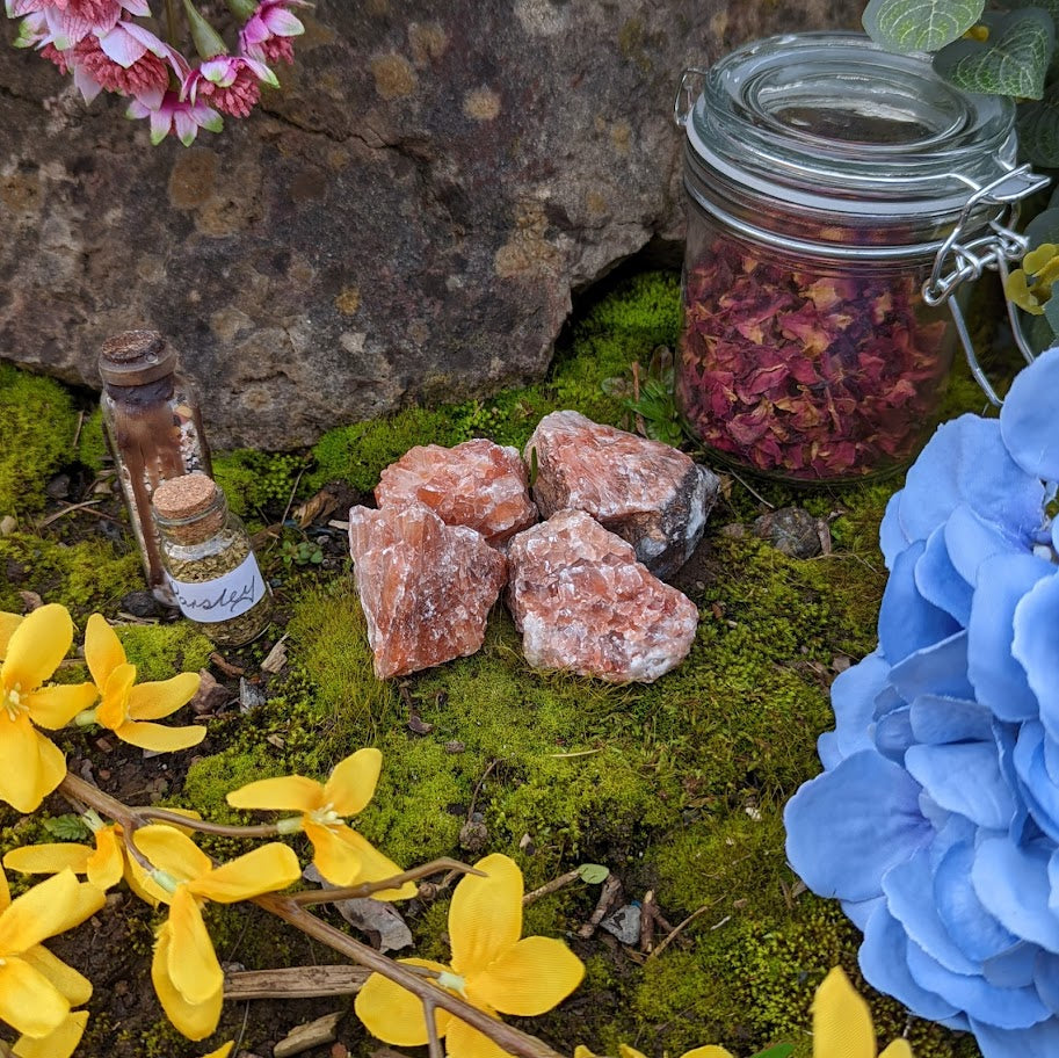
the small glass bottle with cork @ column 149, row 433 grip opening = 2.6 cm.
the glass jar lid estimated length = 9.0 cm.
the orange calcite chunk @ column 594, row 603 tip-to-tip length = 5.4 cm.
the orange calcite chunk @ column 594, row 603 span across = 3.8 cm.
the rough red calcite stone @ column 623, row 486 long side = 5.4 cm.
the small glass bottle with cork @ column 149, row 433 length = 7.4 cm.
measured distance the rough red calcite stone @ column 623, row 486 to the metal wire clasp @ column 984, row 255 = 11.7 cm.
